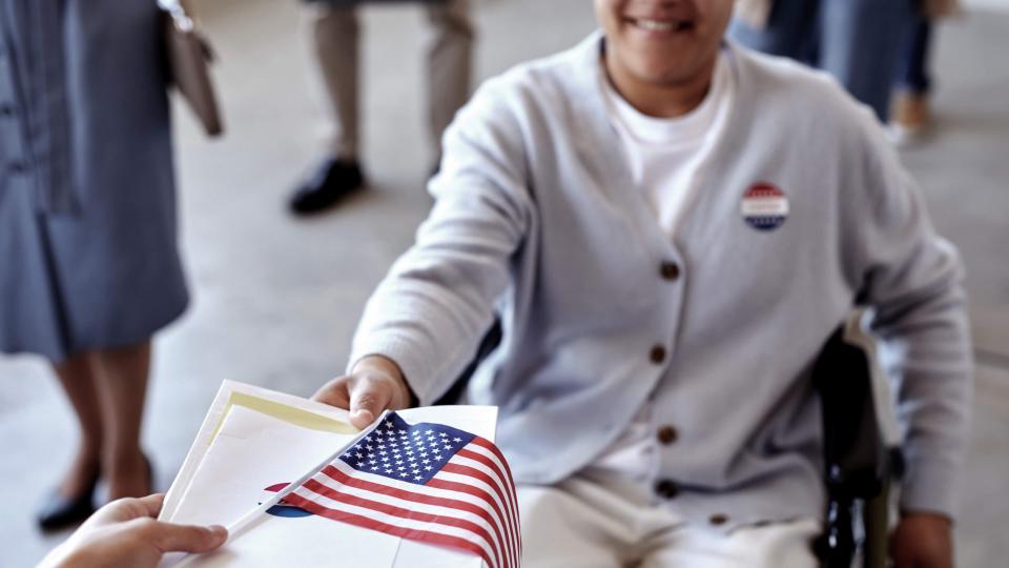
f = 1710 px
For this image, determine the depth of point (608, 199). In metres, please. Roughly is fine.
2.1 m

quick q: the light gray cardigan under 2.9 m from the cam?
yes

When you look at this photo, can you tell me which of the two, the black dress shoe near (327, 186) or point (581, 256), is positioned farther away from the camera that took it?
the black dress shoe near (327, 186)

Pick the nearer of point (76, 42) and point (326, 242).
point (76, 42)

